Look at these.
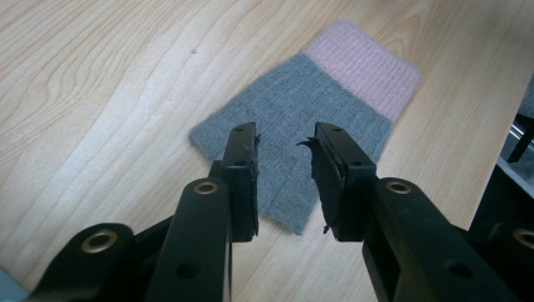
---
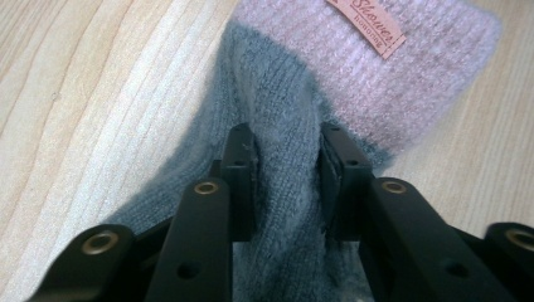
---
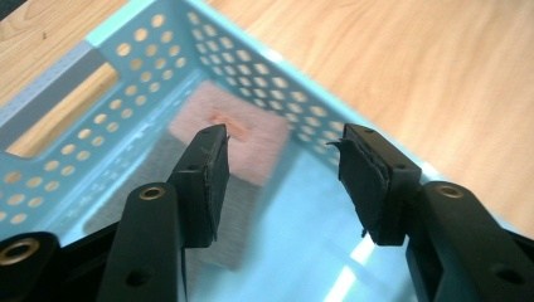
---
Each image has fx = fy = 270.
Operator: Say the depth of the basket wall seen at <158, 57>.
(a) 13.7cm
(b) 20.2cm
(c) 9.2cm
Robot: b
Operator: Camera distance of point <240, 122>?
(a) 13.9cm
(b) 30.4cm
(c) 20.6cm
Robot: c
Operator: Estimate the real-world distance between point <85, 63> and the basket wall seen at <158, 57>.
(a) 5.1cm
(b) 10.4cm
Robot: a
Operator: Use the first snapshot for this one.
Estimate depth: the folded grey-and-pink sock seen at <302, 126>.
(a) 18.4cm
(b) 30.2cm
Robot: a
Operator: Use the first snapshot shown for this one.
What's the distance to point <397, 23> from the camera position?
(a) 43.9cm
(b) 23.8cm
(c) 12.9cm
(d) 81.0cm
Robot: b
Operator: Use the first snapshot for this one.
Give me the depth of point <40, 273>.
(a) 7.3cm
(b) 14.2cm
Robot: b
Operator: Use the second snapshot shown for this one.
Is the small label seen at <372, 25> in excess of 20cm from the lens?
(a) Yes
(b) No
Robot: b
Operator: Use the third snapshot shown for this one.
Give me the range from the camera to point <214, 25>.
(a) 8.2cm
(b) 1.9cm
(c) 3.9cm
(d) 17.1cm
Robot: d
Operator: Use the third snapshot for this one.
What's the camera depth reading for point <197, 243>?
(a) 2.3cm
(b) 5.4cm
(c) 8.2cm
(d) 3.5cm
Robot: c
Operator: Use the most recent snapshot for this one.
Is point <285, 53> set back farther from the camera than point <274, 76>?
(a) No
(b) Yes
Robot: b
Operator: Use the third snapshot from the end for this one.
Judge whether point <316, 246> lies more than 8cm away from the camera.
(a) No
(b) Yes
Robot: b
